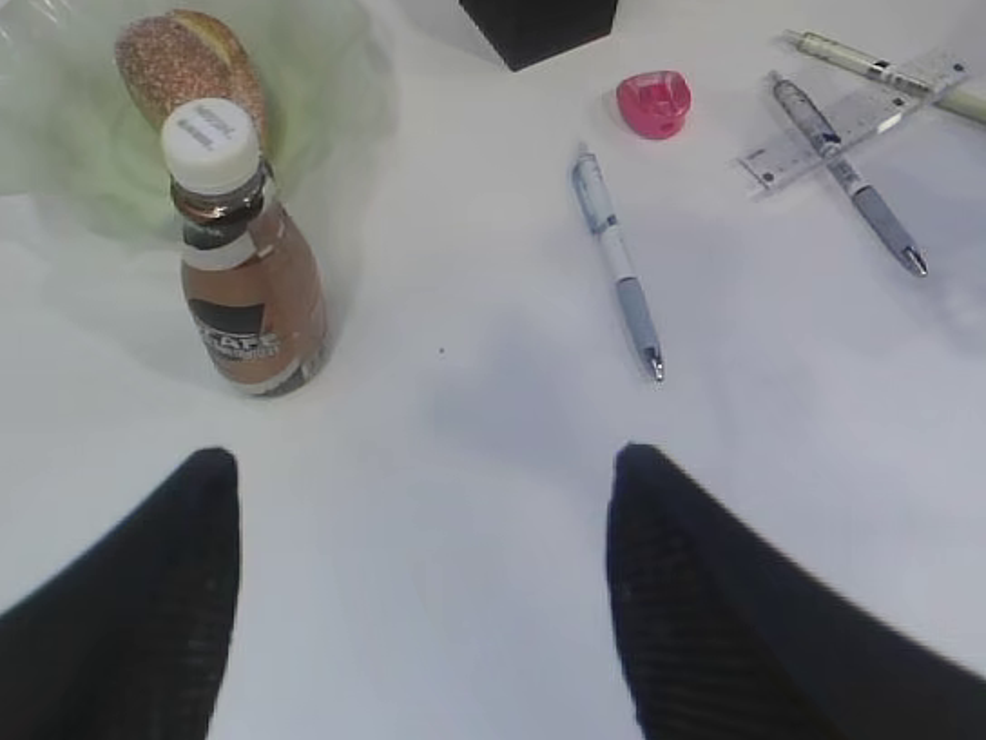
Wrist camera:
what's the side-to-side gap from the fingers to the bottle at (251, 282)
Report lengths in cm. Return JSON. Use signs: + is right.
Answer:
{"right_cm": -6.5}
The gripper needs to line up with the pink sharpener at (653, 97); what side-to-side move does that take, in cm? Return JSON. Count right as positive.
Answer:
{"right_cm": 13.4}
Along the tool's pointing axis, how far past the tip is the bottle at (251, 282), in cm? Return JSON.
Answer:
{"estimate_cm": 22.3}
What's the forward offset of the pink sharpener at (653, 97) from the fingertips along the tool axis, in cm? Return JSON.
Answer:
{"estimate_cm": 41.0}
